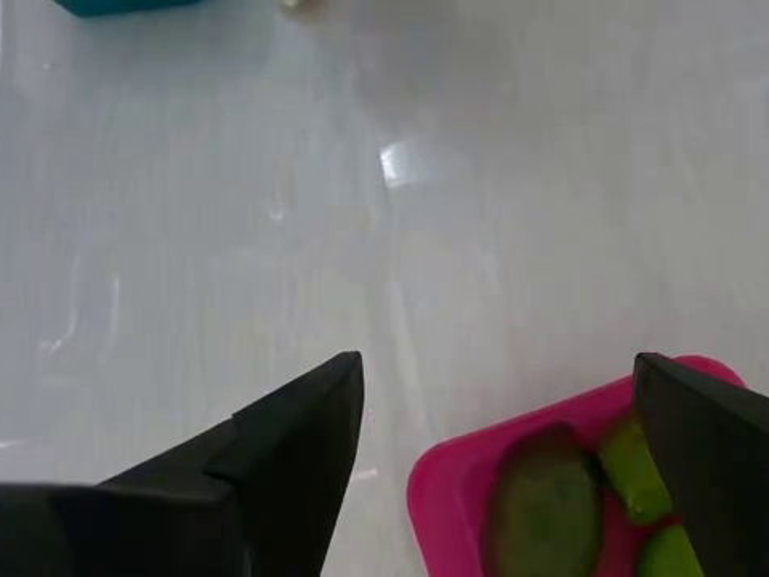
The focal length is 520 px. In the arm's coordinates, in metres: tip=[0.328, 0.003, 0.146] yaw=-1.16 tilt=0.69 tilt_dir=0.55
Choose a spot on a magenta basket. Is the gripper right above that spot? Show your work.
Magenta basket: at (454, 472)
Where the gripper would land: (512, 421)
Error right in the picture ≈ -0.022 m
Error up in the picture ≈ -0.016 m
Picture right, in the arm's axes = (cos(yaw), sin(yaw)) = (cos(-1.16), sin(-1.16)) = (0.399, -0.917)
Picture up, in the arm's axes = (-sin(yaw), cos(yaw)) = (0.917, 0.399)
Move = error right × picture right + error up × picture up = -0.022 × (0.399, -0.917) + (-0.016) × (0.917, 0.399) = (-0.023, 0.014) m
Goal = tip + move = (0.328, 0.003) + (-0.023, 0.014) = (0.305, 0.017) m
Distance to move = √((-0.023)² + 0.014²) = 0.027 m
Lined up (within 0.02 m)? 0.027 ≥ 0.02, so no
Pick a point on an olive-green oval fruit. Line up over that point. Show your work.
Olive-green oval fruit: at (542, 523)
Where the gripper would land: (512, 421)
Error right in the picture ≈ 0.009 m
Error up in the picture ≈ -0.035 m
Picture right, in the arm's axes = (cos(yaw), sin(yaw)) = (cos(-1.16), sin(-1.16)) = (0.399, -0.917)
Picture up, in the arm's axes = (-sin(yaw), cos(yaw)) = (0.917, 0.399)
Move = error right × picture right + error up × picture up = 0.009 × (0.399, -0.917) + (-0.035) × (0.917, 0.399) = (-0.029, -0.022) m
Goal = tip + move = (0.328, 0.003) + (-0.029, -0.022) = (0.299, -0.019) m
Distance to move = √((-0.029)² + (-0.022)²) = 0.036 m
Lined up already (within 0.02 m)? 0.036 ≥ 0.02, so no
